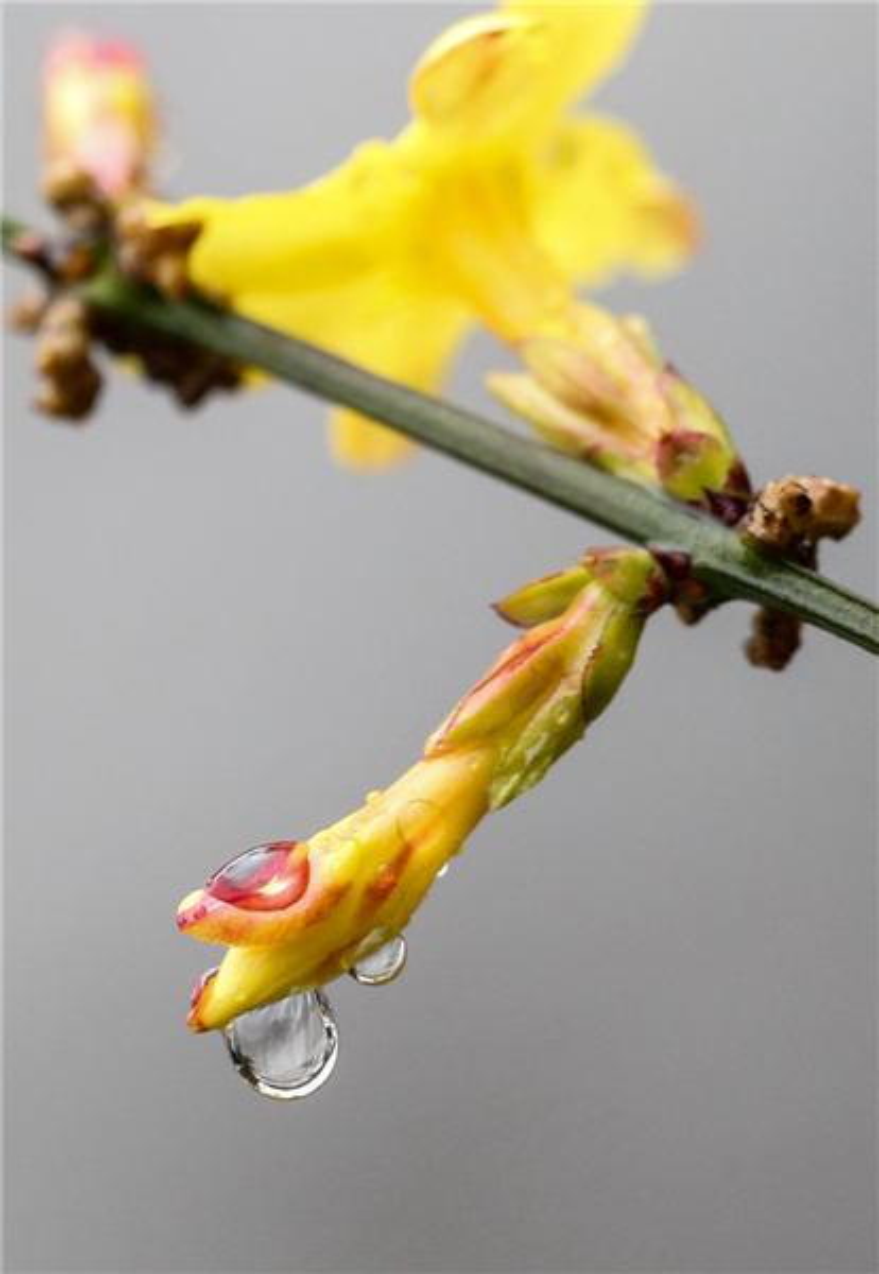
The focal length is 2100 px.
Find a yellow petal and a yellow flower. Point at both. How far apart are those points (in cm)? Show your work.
Yellow petal: at (296, 230), depth ≈ 8.0 cm
Yellow flower: at (429, 801), depth ≈ 6.5 cm
Gap across the image ≈ 2.1 cm
Depth gap = 8.0 − 6.5 = 1.5 cm
Straight-line distance = √(gap across the image² + depth gap²) = √(2.1² + 1.5²) = 2.6 cm
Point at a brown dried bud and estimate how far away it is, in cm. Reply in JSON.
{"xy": [66, 362], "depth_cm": 8.2}
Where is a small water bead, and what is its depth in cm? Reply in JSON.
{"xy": [285, 1045], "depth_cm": 6.3}
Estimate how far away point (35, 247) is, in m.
0.08
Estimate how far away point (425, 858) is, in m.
0.07
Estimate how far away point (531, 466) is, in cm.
6.9
